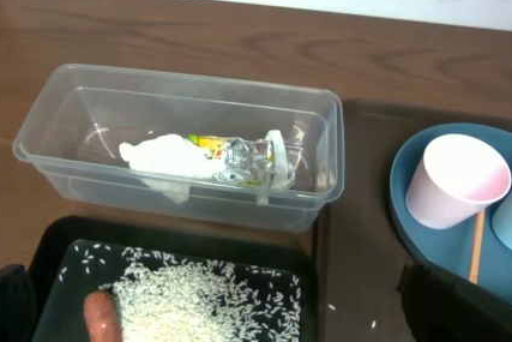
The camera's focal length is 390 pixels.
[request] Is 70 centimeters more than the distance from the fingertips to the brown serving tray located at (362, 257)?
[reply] yes
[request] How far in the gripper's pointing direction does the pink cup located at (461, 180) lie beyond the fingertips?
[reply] approximately 10.4 inches
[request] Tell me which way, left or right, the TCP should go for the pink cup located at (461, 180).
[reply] right
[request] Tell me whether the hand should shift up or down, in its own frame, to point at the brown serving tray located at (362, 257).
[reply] down
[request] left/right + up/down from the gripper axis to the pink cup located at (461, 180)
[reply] right: 9.7 inches; down: 5.1 inches
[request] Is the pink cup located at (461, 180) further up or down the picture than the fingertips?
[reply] up
